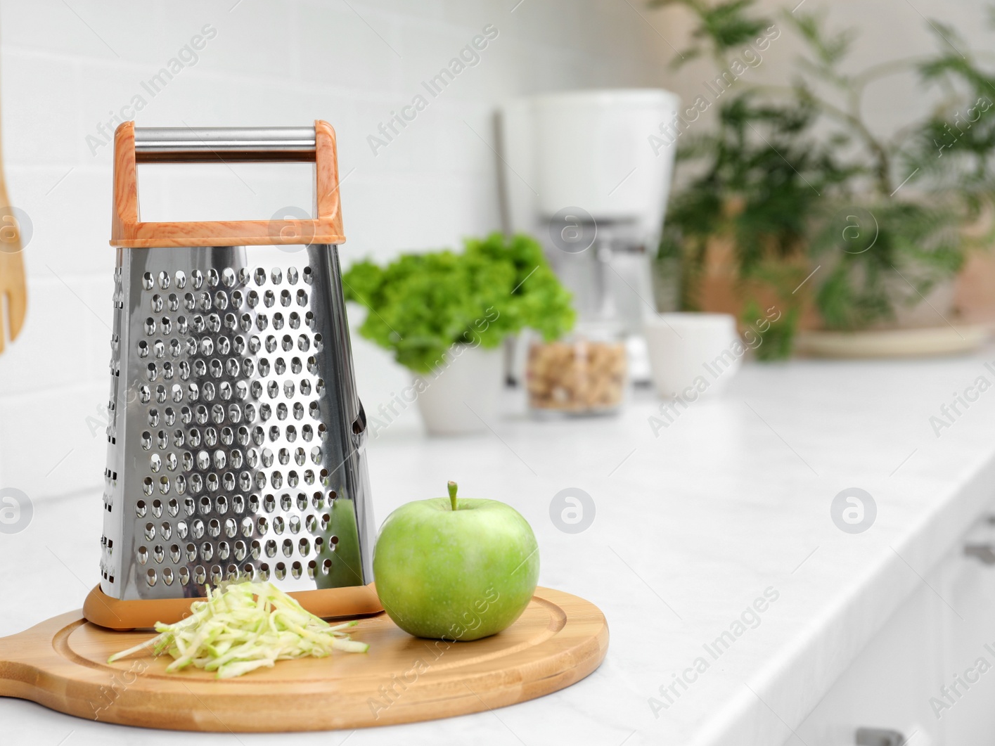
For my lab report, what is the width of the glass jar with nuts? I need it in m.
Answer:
0.09
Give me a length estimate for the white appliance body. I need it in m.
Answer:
0.29
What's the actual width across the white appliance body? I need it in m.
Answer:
0.16
